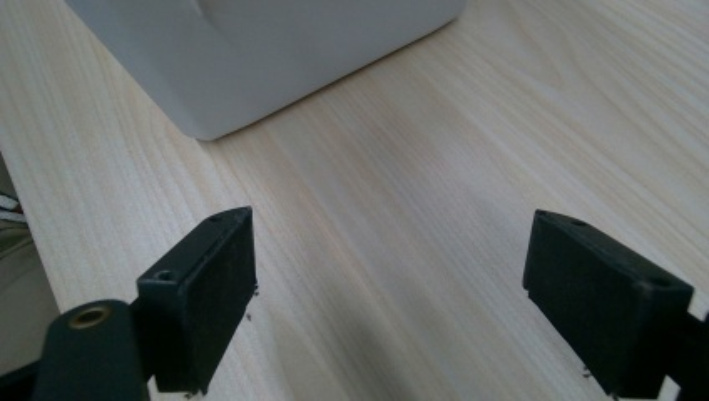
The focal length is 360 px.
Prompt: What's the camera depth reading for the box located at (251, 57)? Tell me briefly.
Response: About 133 mm from the camera.

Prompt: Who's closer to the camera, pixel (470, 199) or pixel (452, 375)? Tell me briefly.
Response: Pixel (452, 375), I think.

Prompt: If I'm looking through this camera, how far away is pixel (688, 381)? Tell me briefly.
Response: 62 mm, roughly.

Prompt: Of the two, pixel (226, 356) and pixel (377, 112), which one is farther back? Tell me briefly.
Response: Farther: pixel (377, 112)

